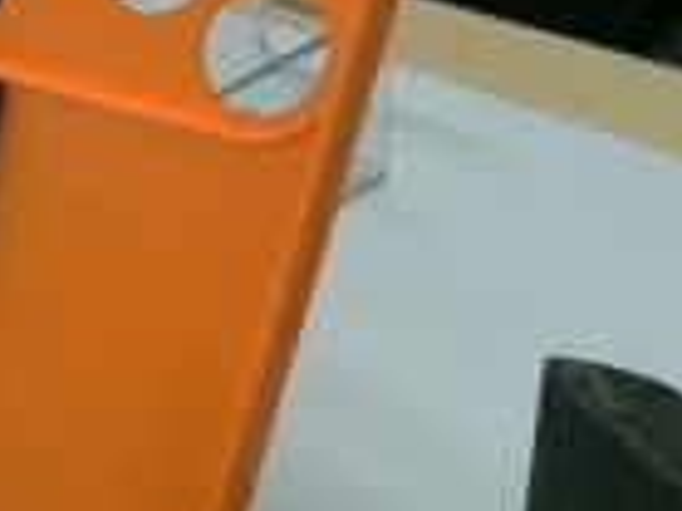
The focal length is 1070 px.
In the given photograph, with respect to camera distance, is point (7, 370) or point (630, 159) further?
point (630, 159)

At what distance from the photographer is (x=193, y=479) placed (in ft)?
0.464

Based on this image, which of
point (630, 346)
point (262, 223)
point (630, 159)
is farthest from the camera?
point (630, 159)

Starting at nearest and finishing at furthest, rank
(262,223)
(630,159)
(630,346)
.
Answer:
(262,223) < (630,346) < (630,159)

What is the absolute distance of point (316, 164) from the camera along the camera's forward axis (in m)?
0.129

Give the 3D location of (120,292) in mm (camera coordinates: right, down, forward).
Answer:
(-30, 5, 144)

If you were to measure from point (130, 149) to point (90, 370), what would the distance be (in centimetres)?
3.1

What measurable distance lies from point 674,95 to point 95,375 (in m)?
0.421

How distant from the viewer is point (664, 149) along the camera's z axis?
48.1cm

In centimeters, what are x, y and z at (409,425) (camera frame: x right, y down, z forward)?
(2.0, 5.2, 32.8)

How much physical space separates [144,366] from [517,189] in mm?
302

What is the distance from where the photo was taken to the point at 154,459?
0.143 meters

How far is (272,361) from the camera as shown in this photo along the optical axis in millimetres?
131

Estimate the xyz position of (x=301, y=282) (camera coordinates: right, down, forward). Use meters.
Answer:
(-0.005, 0.003, 0.129)

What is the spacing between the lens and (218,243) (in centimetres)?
14.1

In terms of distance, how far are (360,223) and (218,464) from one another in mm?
279

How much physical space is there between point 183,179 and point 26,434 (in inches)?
1.70

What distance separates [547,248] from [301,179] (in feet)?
0.885

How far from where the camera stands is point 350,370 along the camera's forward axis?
34.8cm

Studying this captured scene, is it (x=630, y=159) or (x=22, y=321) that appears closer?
(x=22, y=321)

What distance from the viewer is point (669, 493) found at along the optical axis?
74 millimetres

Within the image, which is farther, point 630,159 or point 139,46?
point 630,159

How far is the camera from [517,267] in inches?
15.31
